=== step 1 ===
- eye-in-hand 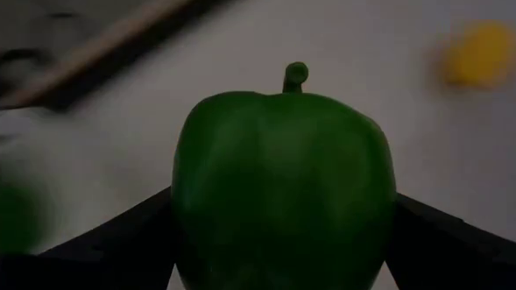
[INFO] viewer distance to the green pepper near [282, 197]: 0.074 meters
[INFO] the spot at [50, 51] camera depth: 0.272 meters
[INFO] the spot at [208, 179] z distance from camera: 0.076 meters
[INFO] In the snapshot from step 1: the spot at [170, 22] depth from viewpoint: 0.286 meters
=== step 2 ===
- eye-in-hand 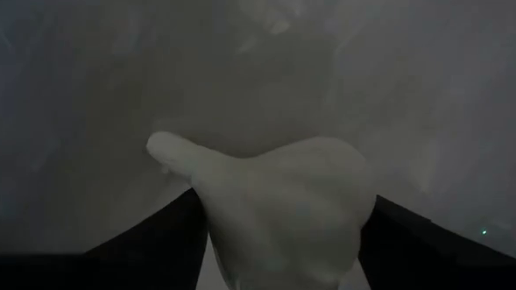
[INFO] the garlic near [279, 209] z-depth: 0.081 meters
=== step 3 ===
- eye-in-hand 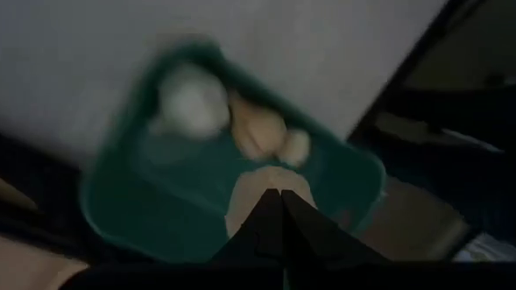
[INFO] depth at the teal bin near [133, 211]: 0.214 meters
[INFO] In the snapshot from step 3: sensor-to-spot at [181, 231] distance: 0.235 meters
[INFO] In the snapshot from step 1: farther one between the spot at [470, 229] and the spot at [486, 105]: the spot at [486, 105]
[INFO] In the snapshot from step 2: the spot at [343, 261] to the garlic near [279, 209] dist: 0.024 meters
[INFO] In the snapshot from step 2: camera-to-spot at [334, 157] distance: 0.084 meters
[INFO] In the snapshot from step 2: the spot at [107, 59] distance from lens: 0.088 meters
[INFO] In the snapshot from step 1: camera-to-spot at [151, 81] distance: 0.280 meters
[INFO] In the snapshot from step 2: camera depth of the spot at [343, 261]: 0.081 meters
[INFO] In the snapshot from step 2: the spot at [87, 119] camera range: 0.095 meters
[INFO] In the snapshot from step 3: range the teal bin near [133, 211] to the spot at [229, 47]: 0.159 meters
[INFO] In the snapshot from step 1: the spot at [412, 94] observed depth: 0.297 meters
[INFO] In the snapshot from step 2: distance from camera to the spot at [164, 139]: 0.103 meters
